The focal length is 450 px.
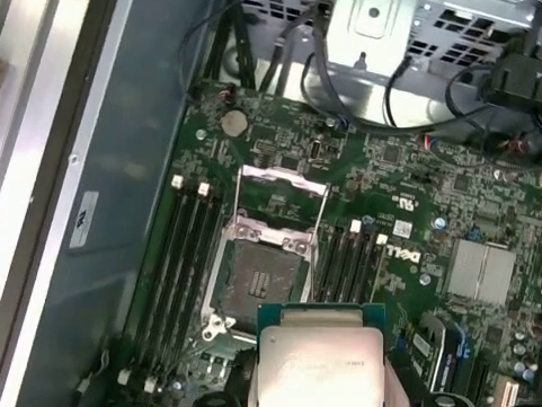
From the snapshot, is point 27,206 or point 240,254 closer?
point 27,206

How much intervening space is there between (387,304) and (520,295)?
10.2cm

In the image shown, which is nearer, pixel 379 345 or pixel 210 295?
pixel 379 345

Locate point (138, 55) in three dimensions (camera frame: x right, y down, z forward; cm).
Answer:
(-6.9, -7.7, 23.4)

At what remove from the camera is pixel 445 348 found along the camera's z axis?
268 millimetres

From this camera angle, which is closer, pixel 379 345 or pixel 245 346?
pixel 379 345

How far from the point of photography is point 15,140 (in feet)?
1.237

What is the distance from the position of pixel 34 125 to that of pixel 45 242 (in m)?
0.217

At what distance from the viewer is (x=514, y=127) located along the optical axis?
329mm

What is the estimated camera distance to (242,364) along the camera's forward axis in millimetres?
140

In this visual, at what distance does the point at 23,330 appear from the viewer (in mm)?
200

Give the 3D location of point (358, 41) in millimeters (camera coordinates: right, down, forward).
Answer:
(53, -97, 261)

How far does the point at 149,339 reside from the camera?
346 millimetres

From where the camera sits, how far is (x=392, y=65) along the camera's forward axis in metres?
0.260

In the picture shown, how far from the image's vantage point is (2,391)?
0.200m

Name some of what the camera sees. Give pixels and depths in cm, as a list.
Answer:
- cpu socket (258, 276): 34.1 cm

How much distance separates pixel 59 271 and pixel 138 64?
0.113 m
